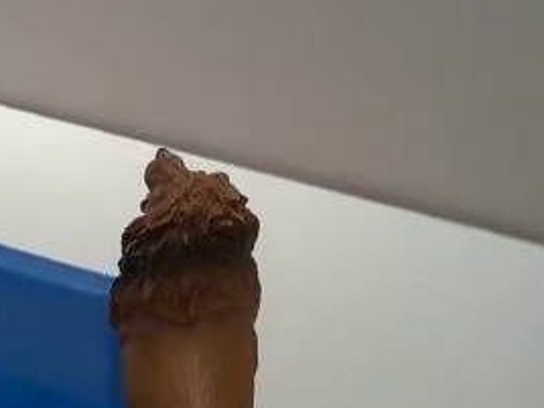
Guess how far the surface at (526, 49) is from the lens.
19.0 in

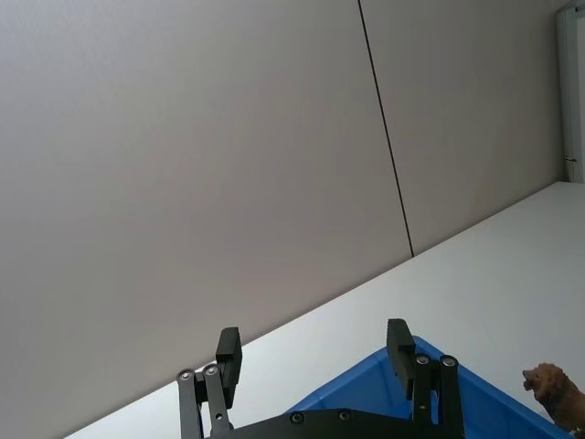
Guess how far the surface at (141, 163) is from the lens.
18.8 in

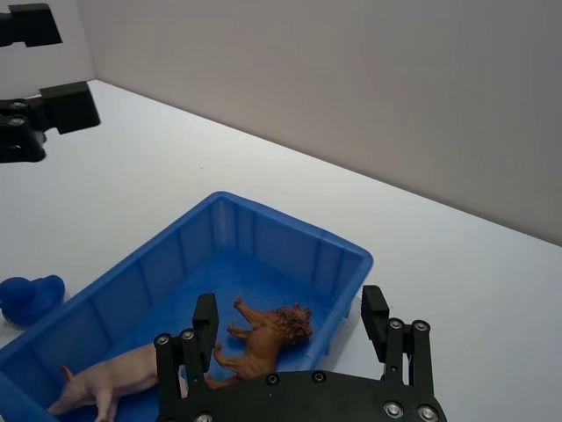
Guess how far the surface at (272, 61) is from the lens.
21.4 in

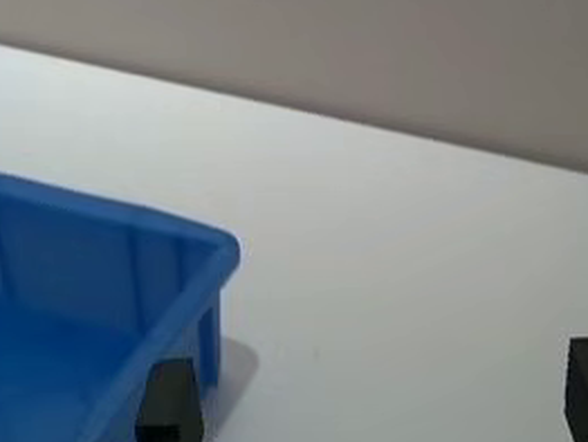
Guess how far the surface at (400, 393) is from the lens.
16.1 in

